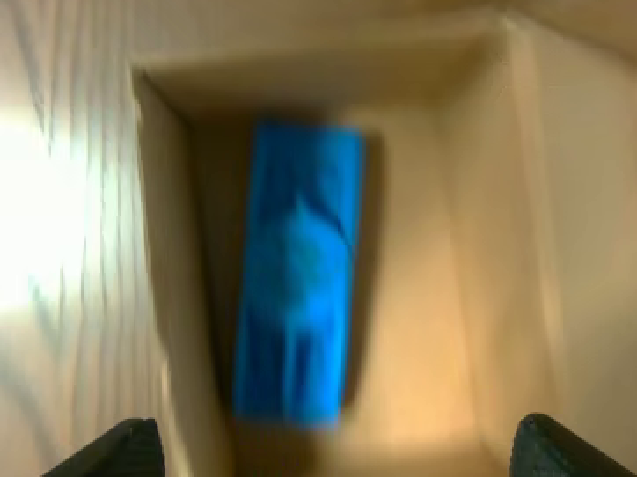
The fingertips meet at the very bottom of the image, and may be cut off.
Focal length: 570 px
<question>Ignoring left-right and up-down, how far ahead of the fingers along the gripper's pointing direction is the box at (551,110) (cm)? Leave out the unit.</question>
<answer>15.9</answer>
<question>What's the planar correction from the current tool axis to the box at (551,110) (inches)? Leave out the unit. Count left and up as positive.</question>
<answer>(-3.4, 1.1)</answer>
